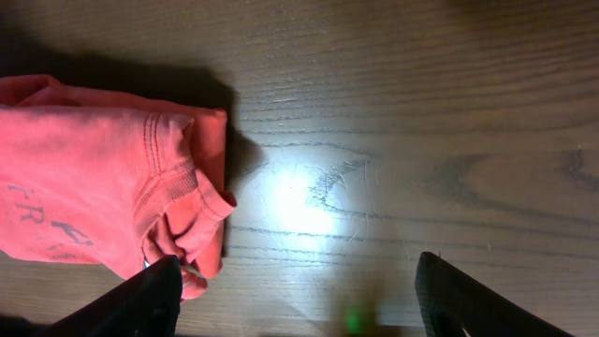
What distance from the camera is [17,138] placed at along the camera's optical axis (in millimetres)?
203

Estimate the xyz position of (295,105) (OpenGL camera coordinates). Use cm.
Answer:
(-0.1, 4.4, -21.7)

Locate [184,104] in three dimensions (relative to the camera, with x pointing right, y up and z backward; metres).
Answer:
(-0.085, 0.048, -0.231)

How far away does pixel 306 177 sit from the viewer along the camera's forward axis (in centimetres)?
23.6

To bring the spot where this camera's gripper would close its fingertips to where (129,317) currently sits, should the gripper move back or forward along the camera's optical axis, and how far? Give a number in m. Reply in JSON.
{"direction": "back", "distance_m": 0.026}

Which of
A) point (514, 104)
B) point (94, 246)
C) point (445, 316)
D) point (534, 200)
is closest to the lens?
point (445, 316)

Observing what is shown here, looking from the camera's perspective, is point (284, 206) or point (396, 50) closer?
point (396, 50)

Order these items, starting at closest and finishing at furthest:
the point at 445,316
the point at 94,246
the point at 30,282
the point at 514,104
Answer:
the point at 445,316 → the point at 514,104 → the point at 94,246 → the point at 30,282

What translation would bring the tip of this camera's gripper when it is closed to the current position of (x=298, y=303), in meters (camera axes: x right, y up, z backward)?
(0.001, -0.094, -0.192)

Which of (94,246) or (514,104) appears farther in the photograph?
(94,246)

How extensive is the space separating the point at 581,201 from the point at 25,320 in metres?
0.585

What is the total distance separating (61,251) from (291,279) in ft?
0.650

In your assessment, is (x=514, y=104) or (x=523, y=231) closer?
(x=514, y=104)

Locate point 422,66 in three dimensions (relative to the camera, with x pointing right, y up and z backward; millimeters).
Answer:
(80, 64, -193)

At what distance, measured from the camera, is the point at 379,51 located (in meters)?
0.194

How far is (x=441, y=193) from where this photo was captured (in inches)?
8.73

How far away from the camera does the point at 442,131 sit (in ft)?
0.674

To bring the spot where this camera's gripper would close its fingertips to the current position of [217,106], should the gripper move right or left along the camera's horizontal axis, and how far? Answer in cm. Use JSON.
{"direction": "left", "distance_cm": 5.9}

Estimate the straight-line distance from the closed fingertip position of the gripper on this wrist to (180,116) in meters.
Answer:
0.138

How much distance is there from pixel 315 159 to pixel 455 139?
0.319 feet

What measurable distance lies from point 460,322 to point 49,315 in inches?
18.59

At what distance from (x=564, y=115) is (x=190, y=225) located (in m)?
0.257

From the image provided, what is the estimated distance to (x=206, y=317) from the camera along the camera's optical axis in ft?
1.038

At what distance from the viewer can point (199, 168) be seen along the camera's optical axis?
20.2 cm

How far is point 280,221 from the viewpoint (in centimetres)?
25.5

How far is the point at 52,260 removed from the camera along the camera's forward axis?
0.861ft

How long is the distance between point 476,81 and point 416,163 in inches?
2.52
